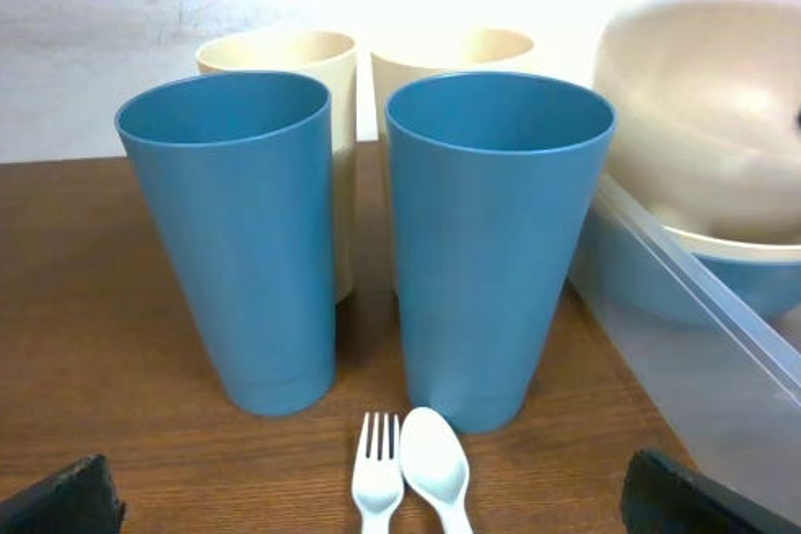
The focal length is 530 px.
[request] If the robot was trying to centre the bowl seen at (709, 65), did its aim overshoot to the left?
[reply] Yes.
[request] Dragging the bowl seen at (709, 65) to the right in the image: away from the centre or toward the centre?
[reply] Away from the centre.
